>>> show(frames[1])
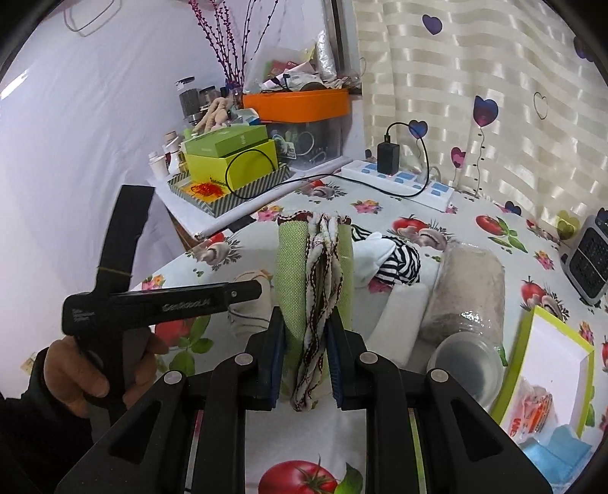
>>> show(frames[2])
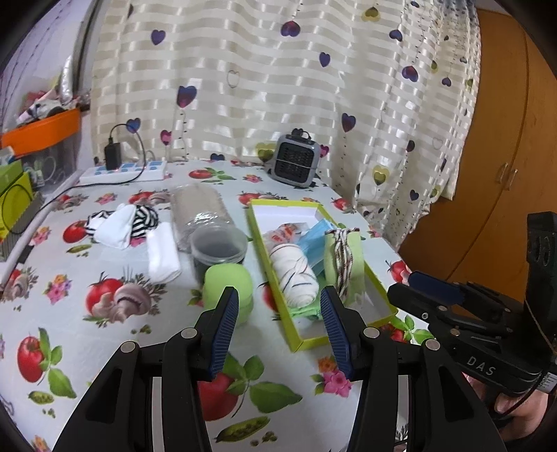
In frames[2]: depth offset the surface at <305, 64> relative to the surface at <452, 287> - 33.9 centimeters
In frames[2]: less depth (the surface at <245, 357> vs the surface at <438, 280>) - the surface at <438, 280>
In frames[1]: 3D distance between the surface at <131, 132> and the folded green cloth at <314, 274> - 108.8 centimeters
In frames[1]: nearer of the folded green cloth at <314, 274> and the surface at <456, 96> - the folded green cloth at <314, 274>
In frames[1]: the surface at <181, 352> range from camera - 23.3 centimeters
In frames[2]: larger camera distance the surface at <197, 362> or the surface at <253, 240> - the surface at <253, 240>
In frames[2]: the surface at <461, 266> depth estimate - 70.7 centimeters
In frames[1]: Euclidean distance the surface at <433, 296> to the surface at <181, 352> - 28.9 centimeters
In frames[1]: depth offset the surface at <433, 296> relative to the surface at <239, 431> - 16.4 centimeters
